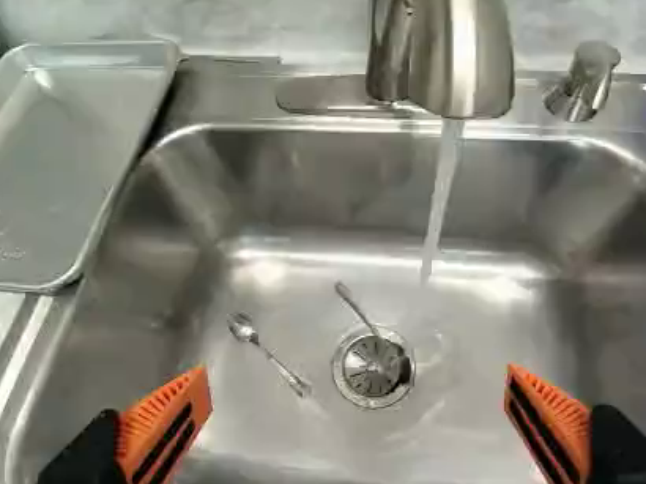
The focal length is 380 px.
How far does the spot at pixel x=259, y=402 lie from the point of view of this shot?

Around 48.5 centimeters.

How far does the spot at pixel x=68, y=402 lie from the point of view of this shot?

Around 33.0 centimeters.

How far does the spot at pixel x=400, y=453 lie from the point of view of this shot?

Around 43.3 centimeters.

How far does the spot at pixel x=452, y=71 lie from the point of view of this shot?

Around 17.9 centimeters.

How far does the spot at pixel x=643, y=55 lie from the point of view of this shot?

Around 41.4 centimeters.

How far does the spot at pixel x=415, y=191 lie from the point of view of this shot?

Around 46.4 centimeters.

